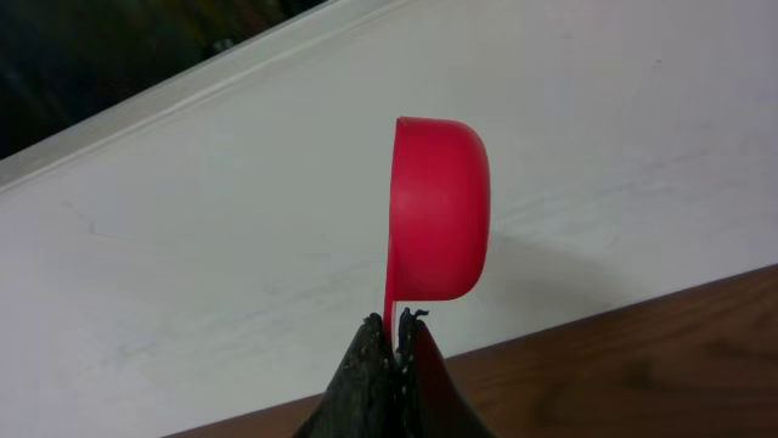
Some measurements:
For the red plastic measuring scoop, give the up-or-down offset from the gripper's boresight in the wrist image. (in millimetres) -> Go 35 mm up.
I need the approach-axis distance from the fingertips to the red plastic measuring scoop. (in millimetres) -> Approximately 14 mm.
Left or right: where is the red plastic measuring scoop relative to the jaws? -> Right, that's it.
